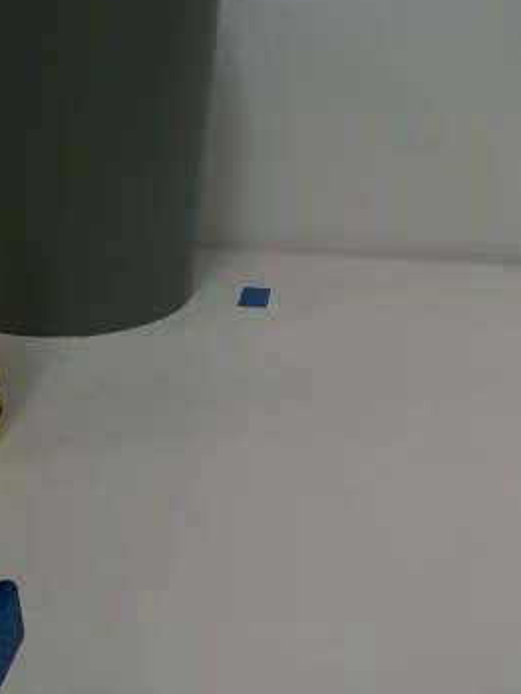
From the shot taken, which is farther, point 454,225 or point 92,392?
point 454,225

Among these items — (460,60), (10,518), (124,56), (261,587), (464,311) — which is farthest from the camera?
(460,60)

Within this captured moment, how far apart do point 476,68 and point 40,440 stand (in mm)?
404

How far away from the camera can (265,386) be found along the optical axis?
402 mm

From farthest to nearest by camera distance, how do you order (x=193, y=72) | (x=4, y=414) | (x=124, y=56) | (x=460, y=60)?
(x=460, y=60) → (x=193, y=72) → (x=124, y=56) → (x=4, y=414)

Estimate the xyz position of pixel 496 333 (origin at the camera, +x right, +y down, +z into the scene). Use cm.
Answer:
(14.7, -0.9, 47.9)

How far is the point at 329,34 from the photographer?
0.549 meters

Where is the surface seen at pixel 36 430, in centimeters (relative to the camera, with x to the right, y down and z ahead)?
(-10.0, 3.8, 35.6)

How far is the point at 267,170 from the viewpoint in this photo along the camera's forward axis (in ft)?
1.947

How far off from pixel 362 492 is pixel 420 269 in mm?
308

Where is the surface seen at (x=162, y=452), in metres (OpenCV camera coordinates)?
(-0.043, 0.046, 0.342)

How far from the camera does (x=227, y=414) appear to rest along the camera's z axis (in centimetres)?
37.4

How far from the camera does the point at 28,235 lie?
0.420m

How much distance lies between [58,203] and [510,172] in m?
0.345

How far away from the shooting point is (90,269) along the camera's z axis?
43.7 centimetres

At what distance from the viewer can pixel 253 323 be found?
482mm

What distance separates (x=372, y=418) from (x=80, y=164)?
19.8 centimetres

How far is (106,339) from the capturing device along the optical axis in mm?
452

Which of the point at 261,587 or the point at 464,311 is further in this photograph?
the point at 464,311

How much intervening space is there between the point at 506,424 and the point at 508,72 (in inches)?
11.89

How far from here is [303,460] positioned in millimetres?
339

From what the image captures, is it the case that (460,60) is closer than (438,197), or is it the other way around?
(460,60)

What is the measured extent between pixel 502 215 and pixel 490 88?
97 millimetres
